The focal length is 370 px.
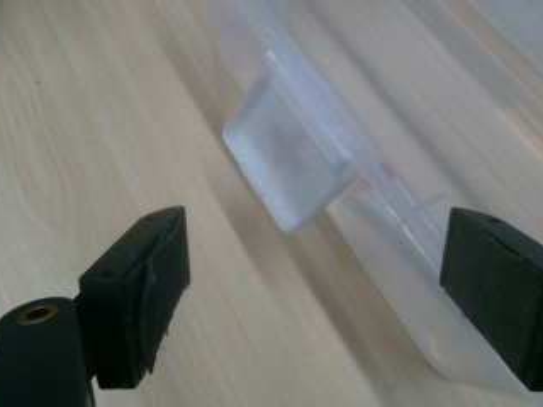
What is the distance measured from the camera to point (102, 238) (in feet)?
0.762

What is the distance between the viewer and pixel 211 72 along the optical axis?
0.279 meters

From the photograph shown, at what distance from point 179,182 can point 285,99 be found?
11.3 cm

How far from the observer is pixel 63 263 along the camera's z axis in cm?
22.6

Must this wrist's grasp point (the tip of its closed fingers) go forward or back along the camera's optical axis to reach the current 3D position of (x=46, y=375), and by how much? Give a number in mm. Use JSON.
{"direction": "back", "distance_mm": 61}

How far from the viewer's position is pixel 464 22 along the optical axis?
29.7cm

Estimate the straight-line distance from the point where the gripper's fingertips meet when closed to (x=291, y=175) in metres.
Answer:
0.069

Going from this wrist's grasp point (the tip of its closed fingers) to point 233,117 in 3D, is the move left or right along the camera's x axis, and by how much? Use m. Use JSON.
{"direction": "left", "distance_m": 0.032}

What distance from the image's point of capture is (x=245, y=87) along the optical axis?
273 mm

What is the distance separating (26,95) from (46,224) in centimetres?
10.5

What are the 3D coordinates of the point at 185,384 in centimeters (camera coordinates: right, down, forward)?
(-4.7, 9.9, 20.2)

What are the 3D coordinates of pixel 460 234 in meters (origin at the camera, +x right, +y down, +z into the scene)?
(0.048, 0.008, 0.092)

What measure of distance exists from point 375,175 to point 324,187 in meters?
0.024

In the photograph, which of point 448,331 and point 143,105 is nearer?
point 448,331

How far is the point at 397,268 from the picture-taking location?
0.225m

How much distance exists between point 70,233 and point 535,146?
1.053 ft

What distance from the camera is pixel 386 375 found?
20.4 centimetres

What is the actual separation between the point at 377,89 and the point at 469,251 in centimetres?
21.1

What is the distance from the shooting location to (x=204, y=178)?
24.7 centimetres

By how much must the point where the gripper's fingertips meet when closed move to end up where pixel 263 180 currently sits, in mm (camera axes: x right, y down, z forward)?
(-16, -18, 74)

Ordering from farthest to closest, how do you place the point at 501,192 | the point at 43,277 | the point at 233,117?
the point at 501,192
the point at 43,277
the point at 233,117

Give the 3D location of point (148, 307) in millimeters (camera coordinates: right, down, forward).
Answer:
(-25, 21, 75)

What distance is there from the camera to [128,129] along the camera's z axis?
261mm

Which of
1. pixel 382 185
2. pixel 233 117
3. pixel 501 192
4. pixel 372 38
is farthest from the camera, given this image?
pixel 372 38

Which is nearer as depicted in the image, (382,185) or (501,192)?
(382,185)

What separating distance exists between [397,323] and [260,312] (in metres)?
0.081

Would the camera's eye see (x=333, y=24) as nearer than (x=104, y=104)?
No
